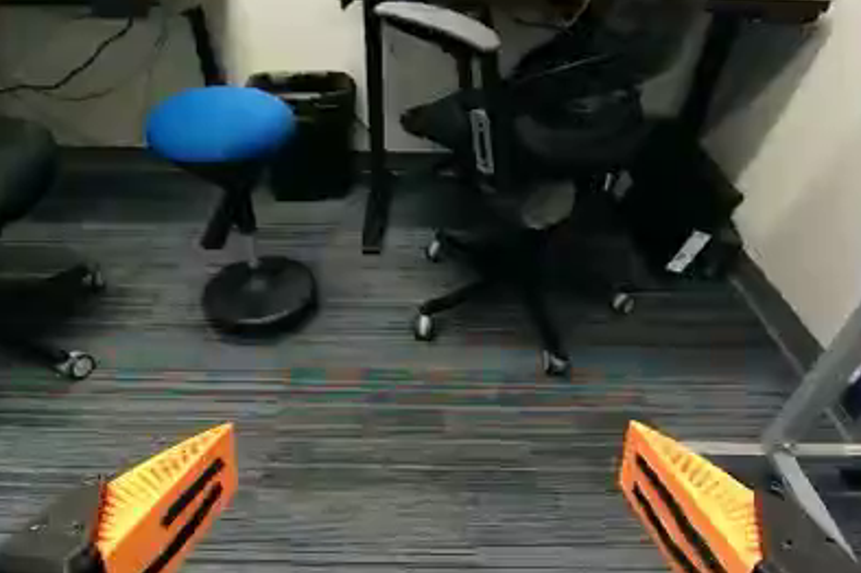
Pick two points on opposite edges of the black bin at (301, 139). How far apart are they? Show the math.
Actual span ≈ 46.4 cm
Opposite edges: (301, 73), (301, 200)
Span in pixels = 200 - 73 = 127 px
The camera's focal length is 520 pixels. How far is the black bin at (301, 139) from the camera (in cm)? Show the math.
Depth = focal length · actual span / span in pixels = 520 · 46.4 / 127 = 190.0 cm
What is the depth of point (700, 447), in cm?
110.3
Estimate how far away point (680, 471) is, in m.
0.145
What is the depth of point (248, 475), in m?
1.129
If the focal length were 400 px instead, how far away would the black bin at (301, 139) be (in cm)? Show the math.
Depth = focal length · actual span / span in pixels = 400 · 46.4 / 127 = 146.1 cm
